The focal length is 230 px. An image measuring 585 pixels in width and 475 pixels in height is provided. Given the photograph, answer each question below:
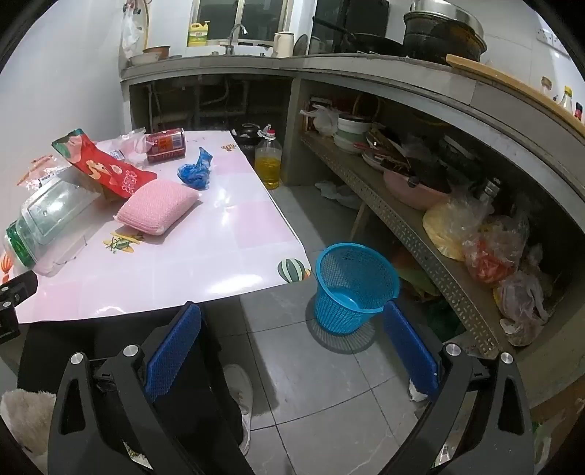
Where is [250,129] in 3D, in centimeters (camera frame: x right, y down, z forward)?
(-24.9, -69.8, 126.2)

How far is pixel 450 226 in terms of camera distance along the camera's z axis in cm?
45.8

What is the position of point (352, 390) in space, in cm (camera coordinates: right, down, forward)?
(18.3, 43.5, 54.0)

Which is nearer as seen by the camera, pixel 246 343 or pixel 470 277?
pixel 470 277

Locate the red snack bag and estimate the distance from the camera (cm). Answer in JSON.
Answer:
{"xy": [109, 167], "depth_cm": 26.9}

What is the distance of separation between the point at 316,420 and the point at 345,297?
44.7 cm

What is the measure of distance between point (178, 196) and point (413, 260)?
0.777 m

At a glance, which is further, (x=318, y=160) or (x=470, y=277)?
(x=318, y=160)

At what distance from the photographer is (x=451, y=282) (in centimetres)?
42.2

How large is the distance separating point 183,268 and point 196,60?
1247 mm

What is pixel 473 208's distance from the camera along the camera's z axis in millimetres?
433

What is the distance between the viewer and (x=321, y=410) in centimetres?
49.0

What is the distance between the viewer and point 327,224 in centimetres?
111.4

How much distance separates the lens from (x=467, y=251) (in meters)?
0.400

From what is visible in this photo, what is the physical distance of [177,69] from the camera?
2.737 ft

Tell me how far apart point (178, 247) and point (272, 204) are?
152 millimetres

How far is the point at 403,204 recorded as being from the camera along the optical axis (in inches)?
24.66

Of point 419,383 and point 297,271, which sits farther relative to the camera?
point 297,271

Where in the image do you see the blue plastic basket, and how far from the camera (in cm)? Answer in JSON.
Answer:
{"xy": [351, 289], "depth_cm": 77.6}
